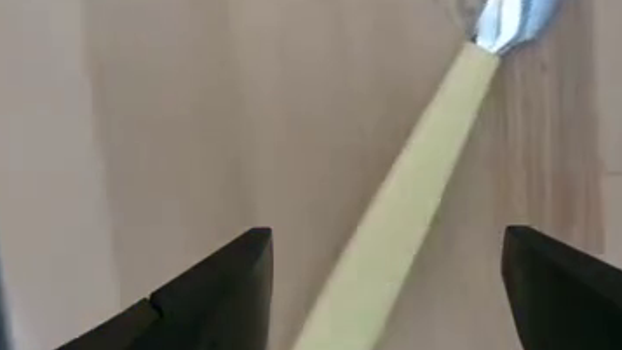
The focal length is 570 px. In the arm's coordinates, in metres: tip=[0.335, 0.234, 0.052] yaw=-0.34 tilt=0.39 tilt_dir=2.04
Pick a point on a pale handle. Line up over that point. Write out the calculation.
Pale handle: at (385, 249)
Going straight down, the gripper lands at: (415, 212)
Offset right in the picture ≈ -0.007 m
Offset up in the picture ≈ -0.010 m
Picture right, in the arm's axes = (cos(yaw), sin(yaw)) = (cos(-0.34), sin(-0.34)) = (0.943, -0.333)
Picture up, in the arm's axes = (-sin(yaw), cos(yaw)) = (0.333, 0.943)
Move = offset right × picture right + offset up × picture up = -0.007 × (0.943, -0.333) + (-0.010) × (0.333, 0.943) = (-0.010, -0.007) m
New position = tip + move = (0.335, 0.234) + (-0.010, -0.007) = (0.325, 0.227) m
Distance to move = √((-0.010)² + (-0.007)²) = 0.012 m
Lined up before moving (within 0.02 m)? 0.012 < 0.02, so yes
